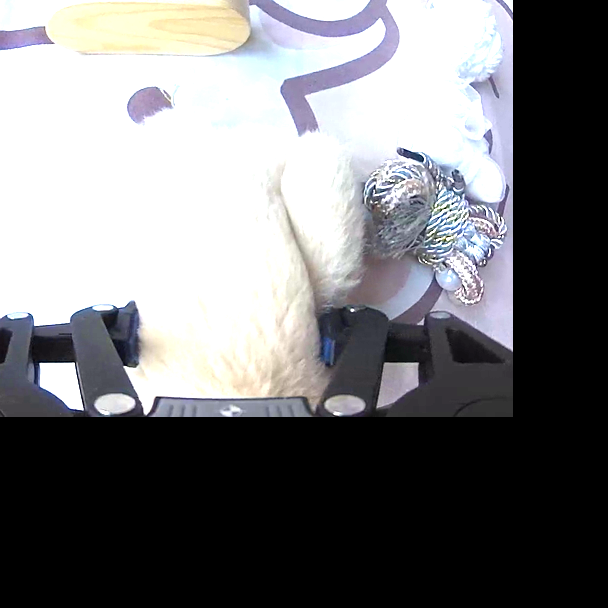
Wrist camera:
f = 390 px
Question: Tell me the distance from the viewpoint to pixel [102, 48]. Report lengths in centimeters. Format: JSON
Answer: {"result_cm": 16.0}

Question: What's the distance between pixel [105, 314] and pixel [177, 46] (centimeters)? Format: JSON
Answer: {"result_cm": 12.6}

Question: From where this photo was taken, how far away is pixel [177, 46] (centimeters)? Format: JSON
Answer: {"result_cm": 16.7}

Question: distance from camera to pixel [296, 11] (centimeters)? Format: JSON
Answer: {"result_cm": 19.9}

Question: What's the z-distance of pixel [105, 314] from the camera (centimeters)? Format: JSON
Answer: {"result_cm": 9.7}

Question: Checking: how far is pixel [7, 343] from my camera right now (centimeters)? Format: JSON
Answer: {"result_cm": 7.9}

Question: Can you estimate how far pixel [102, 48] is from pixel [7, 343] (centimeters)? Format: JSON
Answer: {"result_cm": 13.6}

